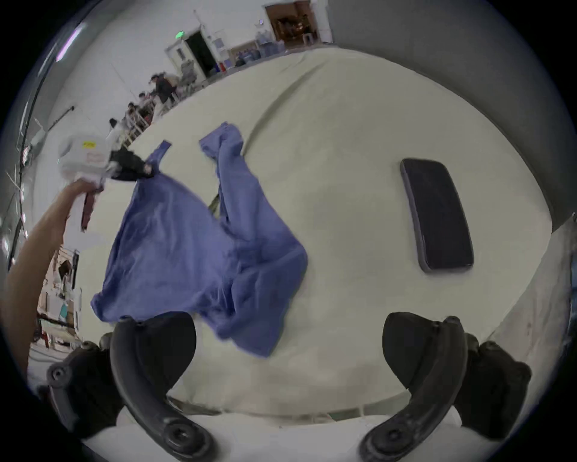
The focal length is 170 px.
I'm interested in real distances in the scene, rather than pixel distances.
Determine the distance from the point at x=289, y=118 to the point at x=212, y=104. 0.553m.
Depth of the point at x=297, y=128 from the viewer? 0.299m.
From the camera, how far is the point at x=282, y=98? 0.396m.
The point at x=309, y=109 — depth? 0.327m.
